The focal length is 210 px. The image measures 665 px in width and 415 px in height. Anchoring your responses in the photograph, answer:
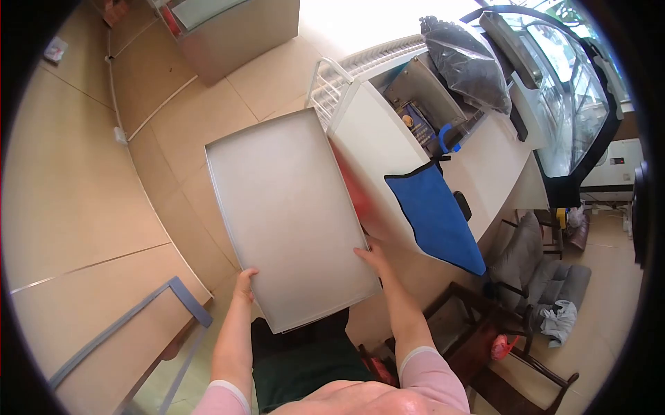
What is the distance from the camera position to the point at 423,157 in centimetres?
31.2

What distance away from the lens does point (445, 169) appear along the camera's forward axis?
39.7cm

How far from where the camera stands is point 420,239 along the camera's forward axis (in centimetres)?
49.7

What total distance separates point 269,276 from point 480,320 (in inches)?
47.94

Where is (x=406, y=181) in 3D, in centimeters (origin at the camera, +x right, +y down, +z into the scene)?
(15.7, -6.5, 38.3)

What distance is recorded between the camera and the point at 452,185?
0.402 metres

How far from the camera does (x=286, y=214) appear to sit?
58.6 centimetres

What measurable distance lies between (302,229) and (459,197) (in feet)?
1.354

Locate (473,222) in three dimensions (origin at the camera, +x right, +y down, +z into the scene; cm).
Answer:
(35.6, 1.7, 41.9)

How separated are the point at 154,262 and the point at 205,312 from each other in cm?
53.4

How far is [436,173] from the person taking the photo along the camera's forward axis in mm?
312

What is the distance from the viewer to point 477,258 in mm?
333

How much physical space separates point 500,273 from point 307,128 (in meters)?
1.289

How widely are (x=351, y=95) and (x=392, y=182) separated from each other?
201mm

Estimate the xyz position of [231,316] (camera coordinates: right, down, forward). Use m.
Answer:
(-0.221, 0.241, 0.429)

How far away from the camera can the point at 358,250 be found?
61.0 centimetres

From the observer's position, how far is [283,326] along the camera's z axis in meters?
0.555
